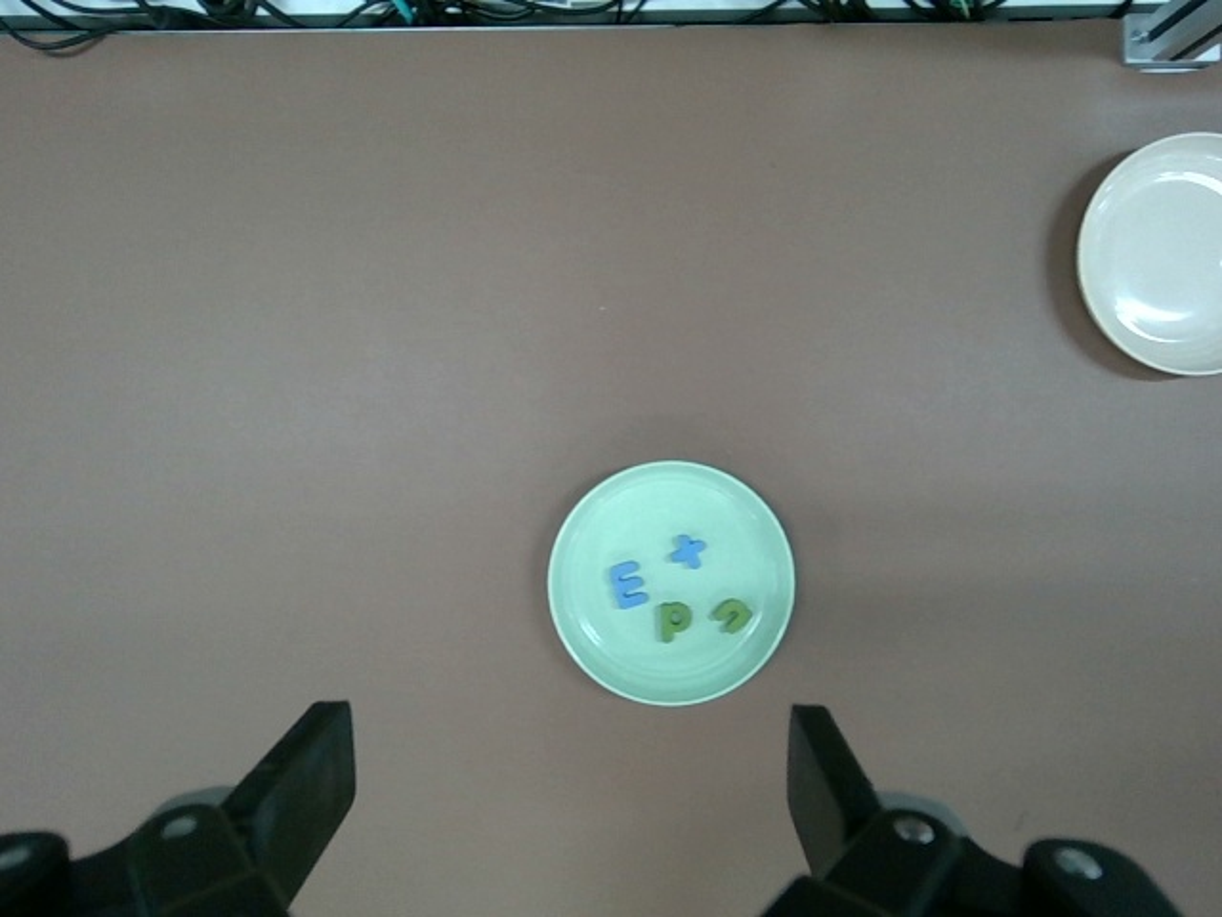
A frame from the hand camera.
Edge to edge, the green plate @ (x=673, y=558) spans 20.0 cm.
